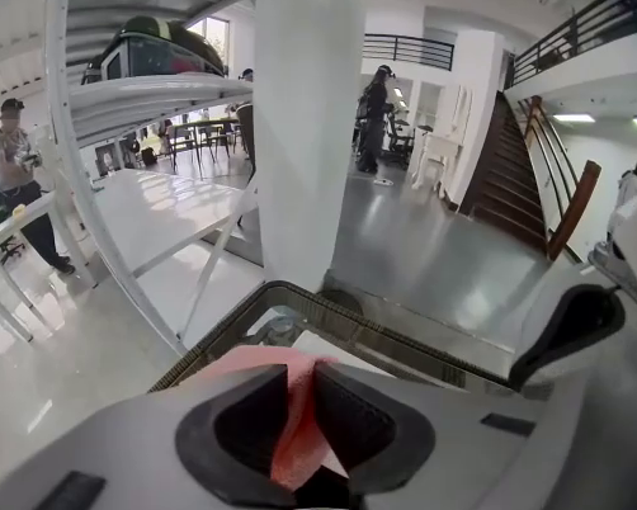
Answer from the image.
(1) Does the spot at (368, 301) lie beyond 2 m of the camera?
A: Yes B: No
Solution: B
(2) depth from camera for the spot at (451, 216)
A: 2.759 m B: 1.903 m C: 1.312 m
Solution: B
(3) Is the separation between the spot at (274, 265) and the camera under 1 m?
A: Yes B: No
Solution: A
(4) Please determine whether the spot at (418, 220) is closer to the camera than the spot at (330, 248).
A: No B: Yes
Solution: A
(5) Tell me the distance from the viewpoint to the spot at (150, 374).
A: 0.336 m B: 0.195 m C: 0.113 m D: 0.580 m
Solution: D
(6) What's the straight distance from the spot at (330, 248) over to the spot at (418, 220)?
A: 2.047 m B: 1.268 m C: 3.305 m
Solution: B
(7) Range to the spot at (348, 292)?
A: 0.911 m B: 1.387 m
Solution: A
